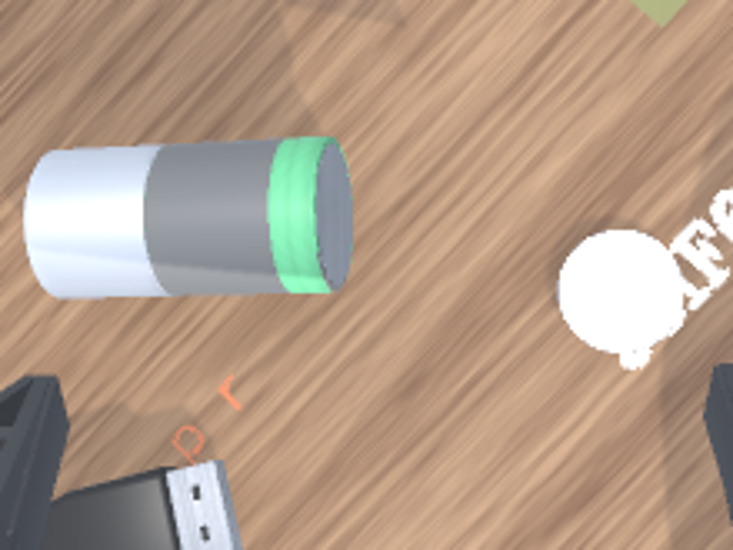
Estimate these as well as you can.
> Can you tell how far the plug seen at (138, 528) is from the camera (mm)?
approximately 206mm
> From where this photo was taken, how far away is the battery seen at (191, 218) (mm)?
approximately 192mm
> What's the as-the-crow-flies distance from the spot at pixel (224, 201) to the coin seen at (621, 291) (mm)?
approximately 67mm
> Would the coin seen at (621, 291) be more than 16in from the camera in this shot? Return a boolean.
false
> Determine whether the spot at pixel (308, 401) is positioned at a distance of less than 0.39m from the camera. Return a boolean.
true
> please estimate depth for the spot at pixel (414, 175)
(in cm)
approximately 21.1cm
